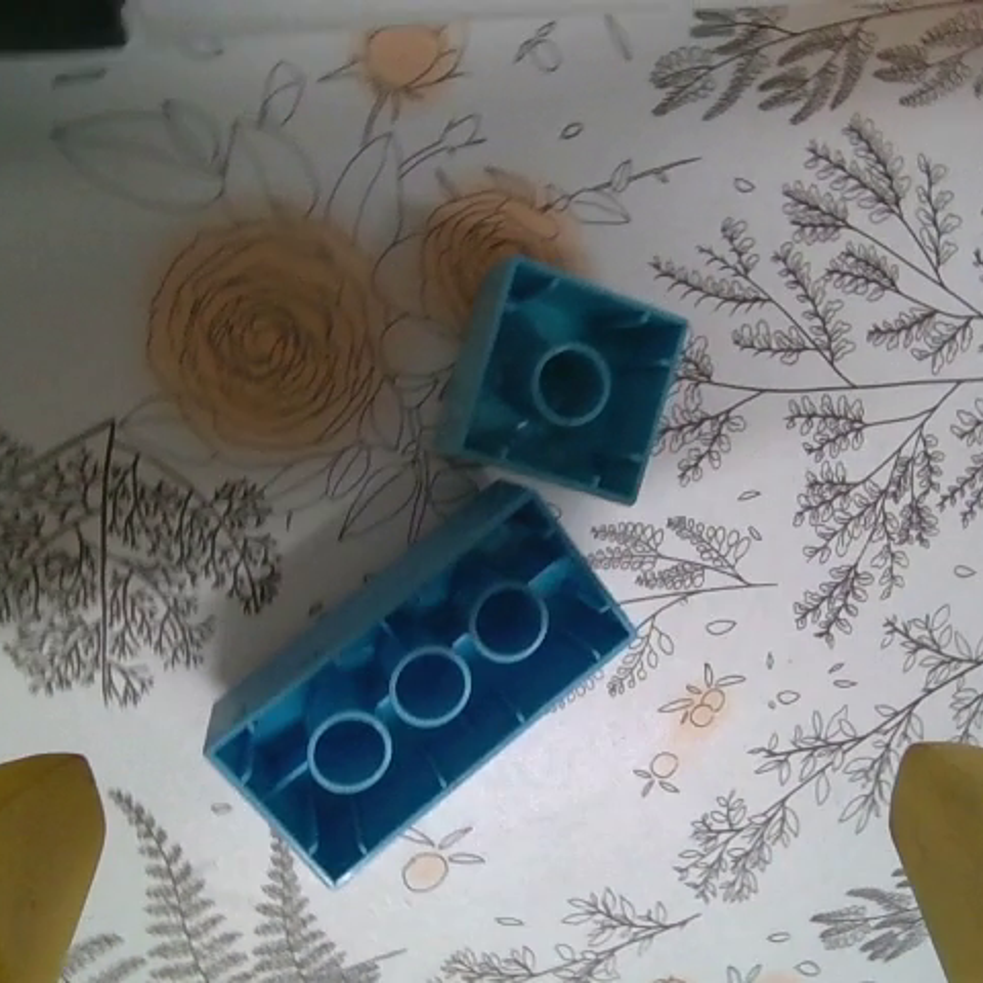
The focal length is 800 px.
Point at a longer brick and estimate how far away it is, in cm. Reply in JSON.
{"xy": [422, 687], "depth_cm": 13.0}
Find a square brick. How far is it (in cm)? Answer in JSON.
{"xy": [566, 400], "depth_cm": 13.3}
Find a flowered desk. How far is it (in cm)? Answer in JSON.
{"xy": [881, 246], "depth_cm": 16.2}
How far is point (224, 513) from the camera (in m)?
0.137
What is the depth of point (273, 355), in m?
0.136
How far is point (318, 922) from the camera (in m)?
0.149
